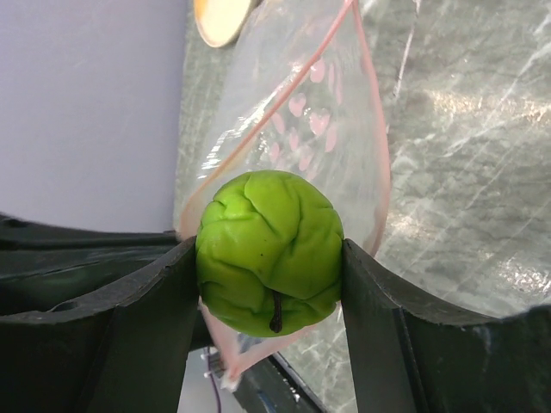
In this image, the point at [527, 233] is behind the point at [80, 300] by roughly thirteen centimetres.
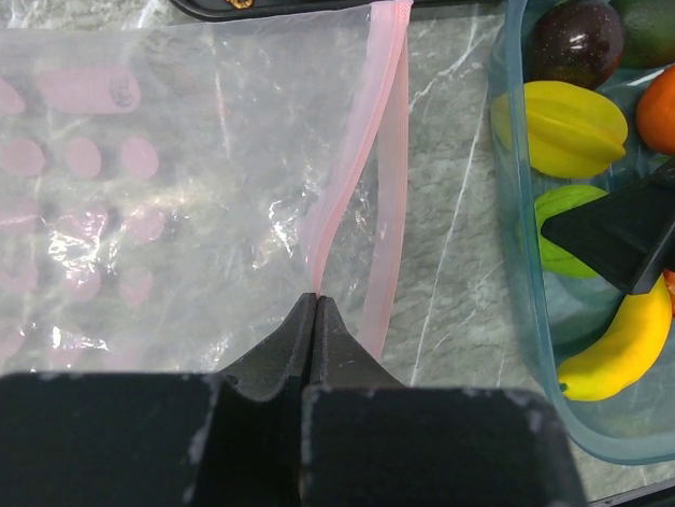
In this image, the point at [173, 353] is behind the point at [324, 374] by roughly twenty-one centimetres.
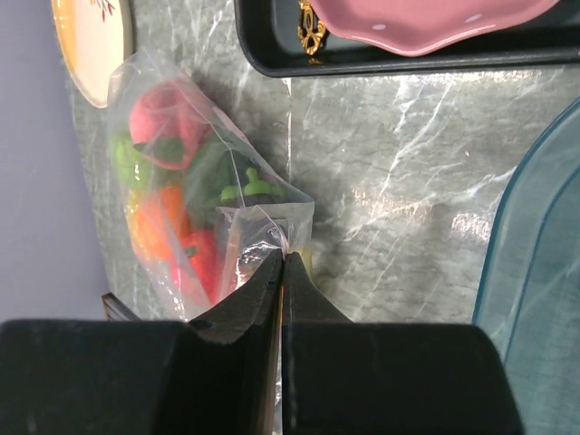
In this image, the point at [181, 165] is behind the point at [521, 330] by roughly eight centimetres.
